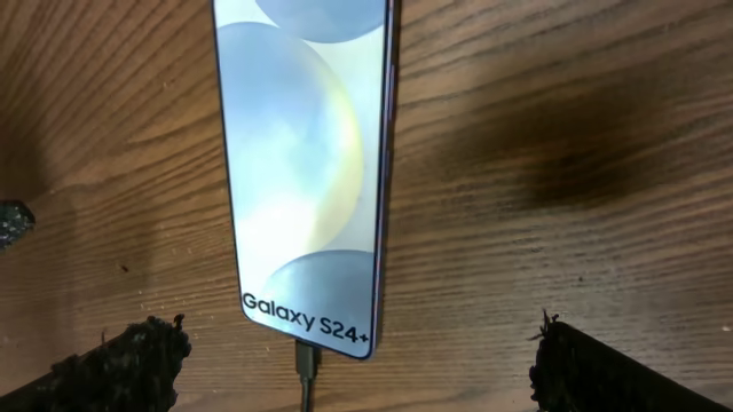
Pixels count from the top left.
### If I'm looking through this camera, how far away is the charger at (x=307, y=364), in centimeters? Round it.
Looking through the camera, the charger at (x=307, y=364) is about 19 centimeters away.

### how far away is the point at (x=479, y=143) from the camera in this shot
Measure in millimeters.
The distance from the camera to the point at (x=479, y=143) is 130 millimeters.

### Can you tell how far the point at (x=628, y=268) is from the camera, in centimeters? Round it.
The z-distance from the camera to the point at (x=628, y=268) is 12 centimeters.

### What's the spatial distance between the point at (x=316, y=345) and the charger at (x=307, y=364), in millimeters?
The distance from the point at (x=316, y=345) to the charger at (x=307, y=364) is 19 millimeters.

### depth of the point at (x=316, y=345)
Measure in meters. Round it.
The camera sees the point at (x=316, y=345) at a depth of 0.18 meters.

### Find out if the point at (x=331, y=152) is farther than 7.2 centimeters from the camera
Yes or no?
yes

